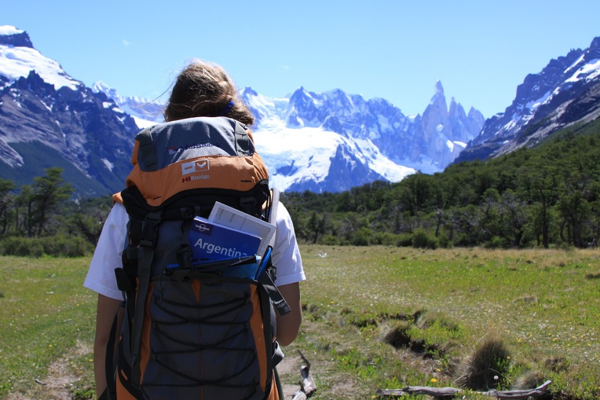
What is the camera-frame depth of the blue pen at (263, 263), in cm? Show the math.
Edges: (272, 248), (255, 280)
Actual span across the view ≈ 16.8 cm
Span in pixels = √((272 - 255)² + (280 - 248)²) = 36 px
Focal length ≈ 460 px
Depth = focal length × actual span / span in pixels = 460 × 16.8 / 36 = 214.7 cm
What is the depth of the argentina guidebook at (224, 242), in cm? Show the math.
Edges: (189, 232), (256, 254)
Actual span across the view ≈ 30.4 cm
Span in pixels = √((256 - 189)² + (254 - 232)²) = 71 px
Depth = focal length × actual span / span in pixels = 460 × 30.4 / 71 = 197.0 cm
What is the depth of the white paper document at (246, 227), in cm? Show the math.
Edges: (209, 215), (272, 240)
Actual span across the view ≈ 30.0 cm
Span in pixels = √((272 - 209)² + (240 - 215)²) = 68 px
Depth = focal length × actual span / span in pixels = 460 × 30.0 / 68 = 202.9 cm
